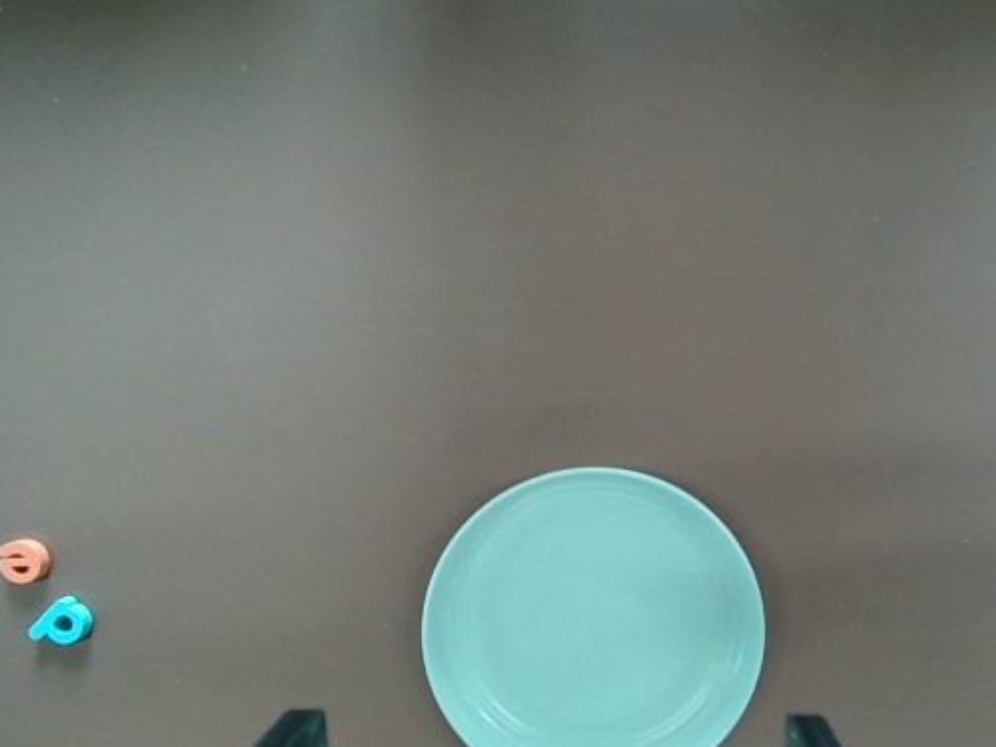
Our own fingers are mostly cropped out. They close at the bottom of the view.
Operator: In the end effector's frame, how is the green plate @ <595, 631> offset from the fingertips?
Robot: 0.1 cm right, 8.6 cm down and 30.0 cm forward.
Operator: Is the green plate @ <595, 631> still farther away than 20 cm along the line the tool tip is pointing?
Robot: Yes.
